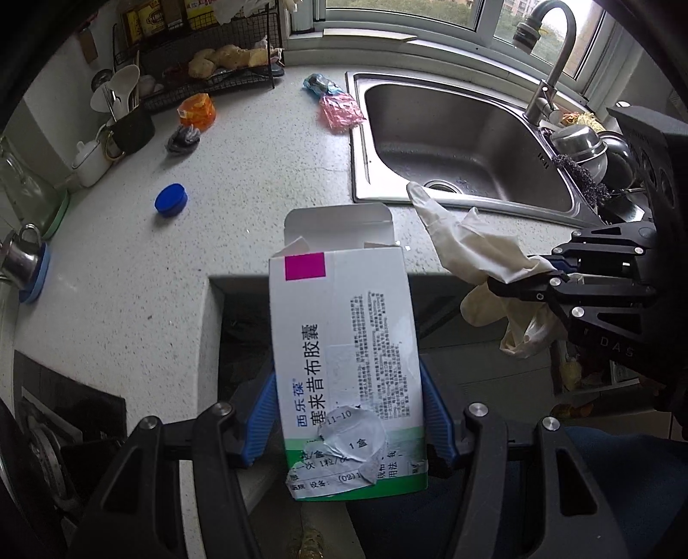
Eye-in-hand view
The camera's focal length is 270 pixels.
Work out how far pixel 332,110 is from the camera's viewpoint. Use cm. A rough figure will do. Around 32cm
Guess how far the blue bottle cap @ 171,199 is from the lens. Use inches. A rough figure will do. Around 10in
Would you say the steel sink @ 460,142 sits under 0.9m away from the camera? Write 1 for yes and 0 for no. 1
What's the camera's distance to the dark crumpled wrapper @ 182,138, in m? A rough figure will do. Around 0.29m
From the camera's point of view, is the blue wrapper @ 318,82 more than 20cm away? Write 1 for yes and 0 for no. 1
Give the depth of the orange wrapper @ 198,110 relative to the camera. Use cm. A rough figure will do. Around 30cm
